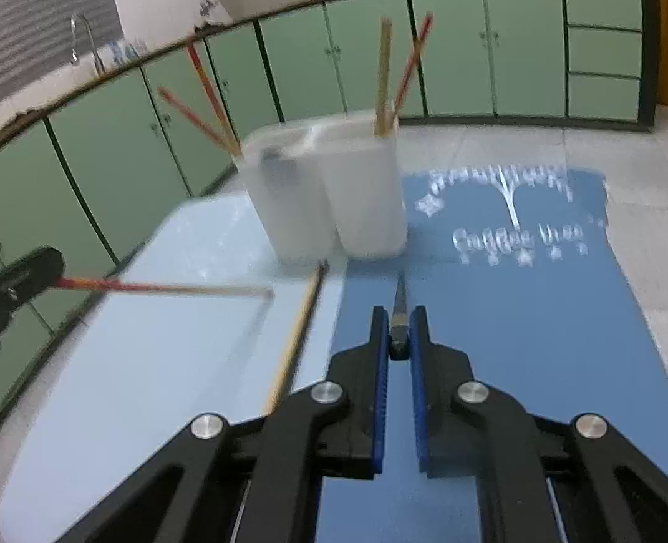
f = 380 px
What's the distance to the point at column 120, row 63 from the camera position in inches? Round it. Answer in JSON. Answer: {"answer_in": 67}
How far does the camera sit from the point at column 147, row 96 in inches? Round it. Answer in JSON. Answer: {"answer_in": 55}
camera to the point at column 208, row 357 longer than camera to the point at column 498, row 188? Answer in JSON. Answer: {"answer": false}
